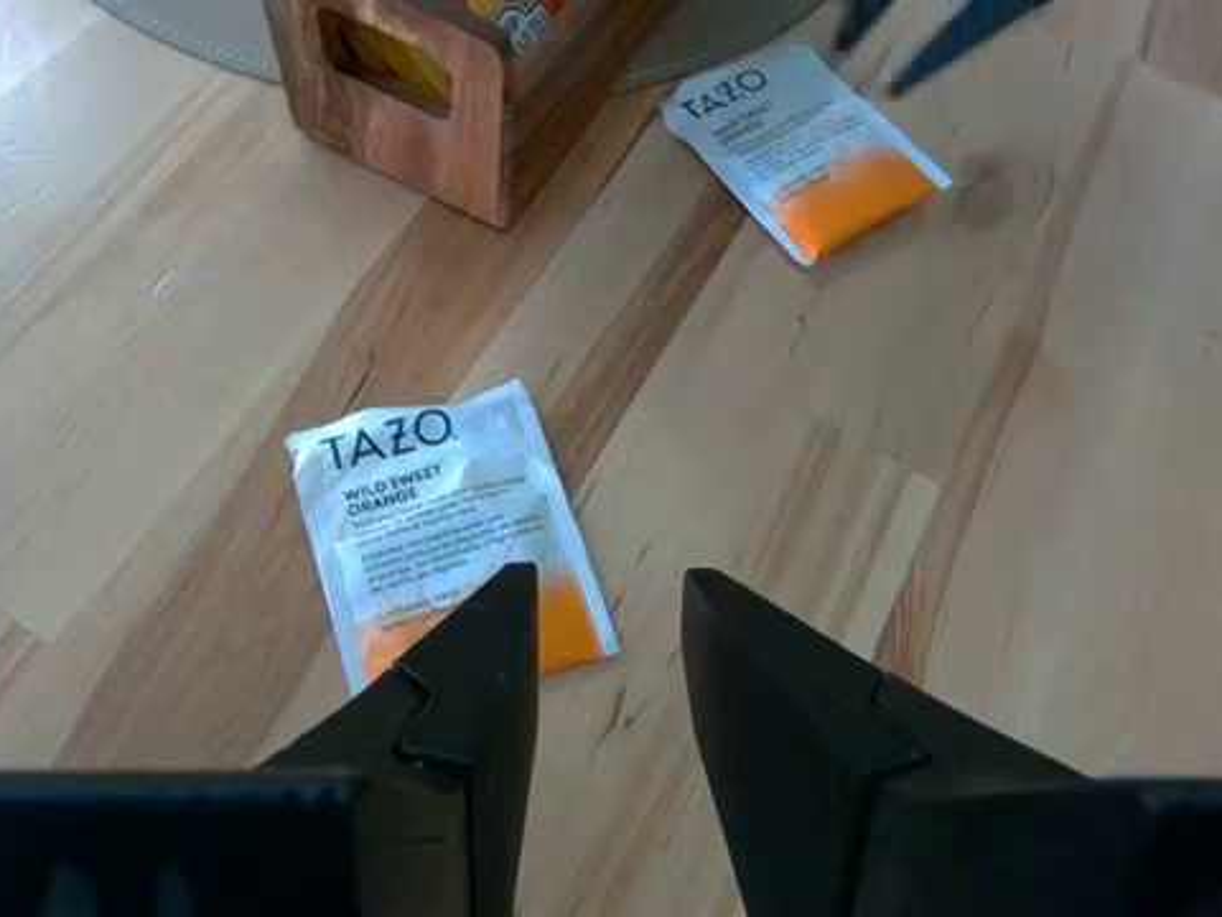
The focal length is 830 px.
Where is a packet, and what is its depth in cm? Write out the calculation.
Location: (428, 485)
Opposite edges: (322, 577), (568, 511)
Apparent size = √((568 - 322)² + (577 - 511)²) = 255 px
True size ≈ 6.5 cm
Depth = focal length · true size / apparent size = 830 · 6.5 / 255 = 21.2 cm
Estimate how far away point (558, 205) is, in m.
0.263
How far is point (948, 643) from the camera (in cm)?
21.7
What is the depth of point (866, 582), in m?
0.222
